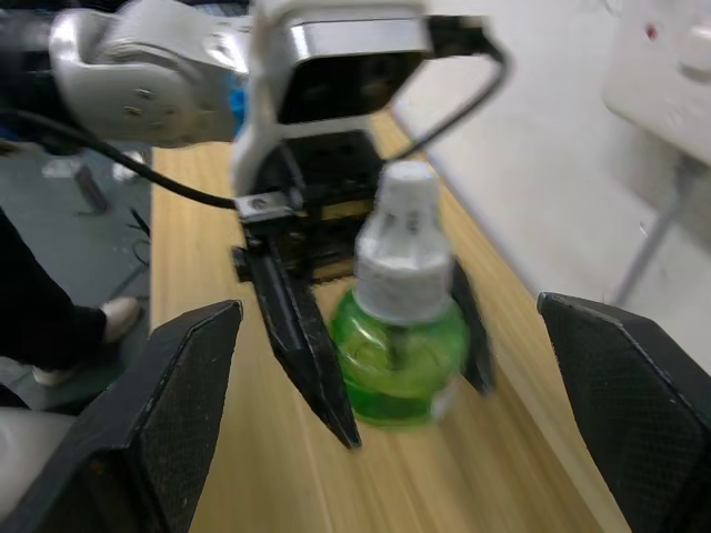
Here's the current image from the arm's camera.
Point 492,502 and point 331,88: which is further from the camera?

point 492,502

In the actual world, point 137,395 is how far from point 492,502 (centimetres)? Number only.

25.8

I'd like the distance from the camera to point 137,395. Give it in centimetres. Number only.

6.4

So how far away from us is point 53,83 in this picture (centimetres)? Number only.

19.6

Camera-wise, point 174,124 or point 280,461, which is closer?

point 174,124

